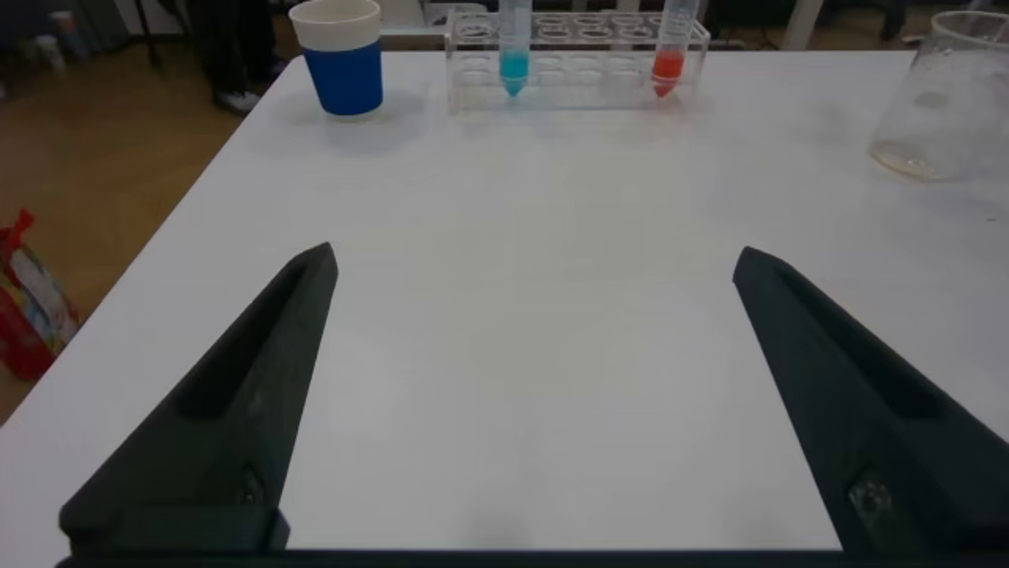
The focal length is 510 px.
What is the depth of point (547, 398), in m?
0.26
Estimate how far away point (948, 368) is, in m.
0.28
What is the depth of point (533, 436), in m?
0.25
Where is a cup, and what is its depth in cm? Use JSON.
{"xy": [338, 24], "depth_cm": 41.2}
